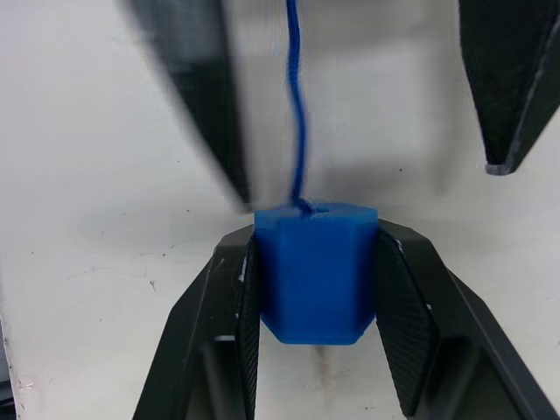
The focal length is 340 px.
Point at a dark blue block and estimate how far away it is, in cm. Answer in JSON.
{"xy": [316, 286], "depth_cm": 8.0}
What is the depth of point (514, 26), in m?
0.07
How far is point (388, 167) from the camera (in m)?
0.10
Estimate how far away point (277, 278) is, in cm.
8.1
